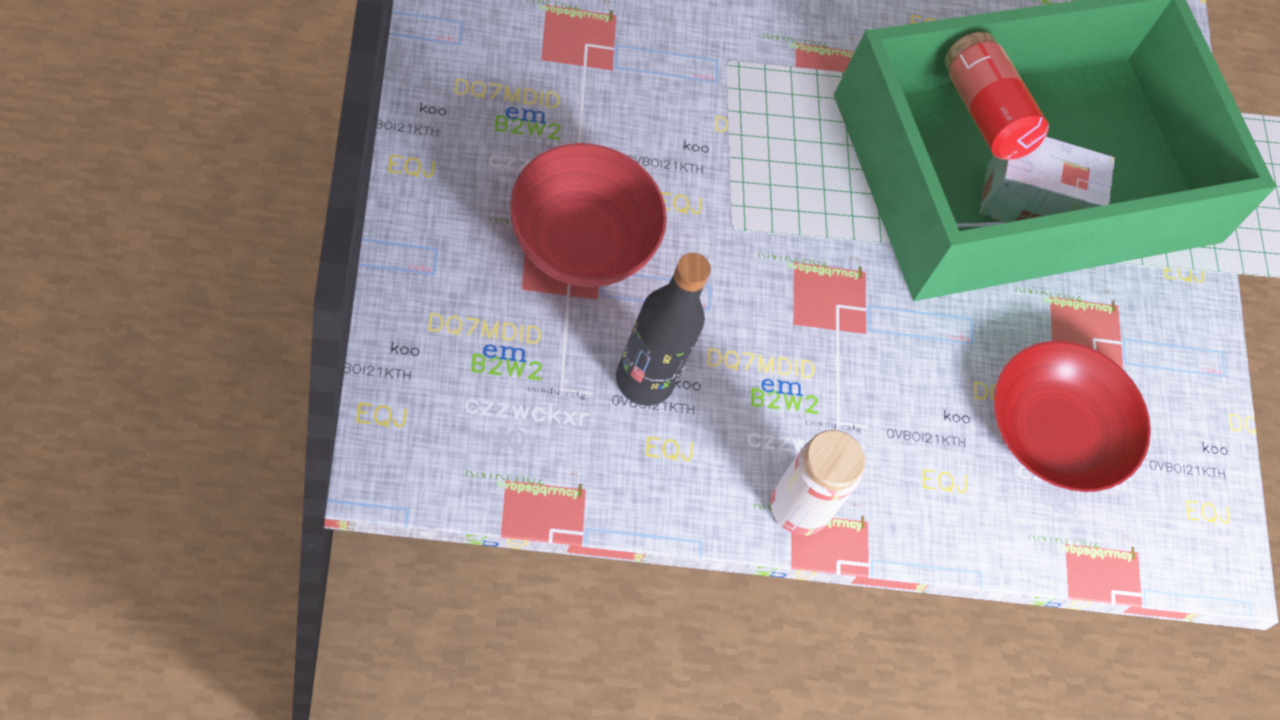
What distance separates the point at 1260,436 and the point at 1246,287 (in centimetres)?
27.0

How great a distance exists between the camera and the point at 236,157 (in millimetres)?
2752

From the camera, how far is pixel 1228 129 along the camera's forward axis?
193.2 cm

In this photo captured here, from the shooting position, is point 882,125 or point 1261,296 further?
point 1261,296

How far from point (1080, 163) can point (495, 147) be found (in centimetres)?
61.3

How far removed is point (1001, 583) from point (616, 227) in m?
0.525

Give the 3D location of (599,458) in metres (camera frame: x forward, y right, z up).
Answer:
(1.751, -0.039, -0.095)

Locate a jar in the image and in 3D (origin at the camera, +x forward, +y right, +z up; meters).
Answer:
[818, 482], at (1.647, 0.162, -0.111)

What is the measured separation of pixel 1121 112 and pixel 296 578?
1247mm

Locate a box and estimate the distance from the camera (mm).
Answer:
(1046,182), 1885 mm

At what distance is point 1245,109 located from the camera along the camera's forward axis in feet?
10.367

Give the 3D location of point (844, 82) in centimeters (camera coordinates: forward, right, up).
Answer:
(195.6, 22.1, 29.9)

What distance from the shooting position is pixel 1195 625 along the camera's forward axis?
270.7cm

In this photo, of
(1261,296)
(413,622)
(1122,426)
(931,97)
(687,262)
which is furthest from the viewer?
(1261,296)

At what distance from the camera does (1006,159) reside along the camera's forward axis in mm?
1896

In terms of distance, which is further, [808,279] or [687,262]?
[808,279]

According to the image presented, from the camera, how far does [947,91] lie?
201.8 cm

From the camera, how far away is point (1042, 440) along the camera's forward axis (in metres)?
1.846

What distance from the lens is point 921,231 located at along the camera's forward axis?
1.845m
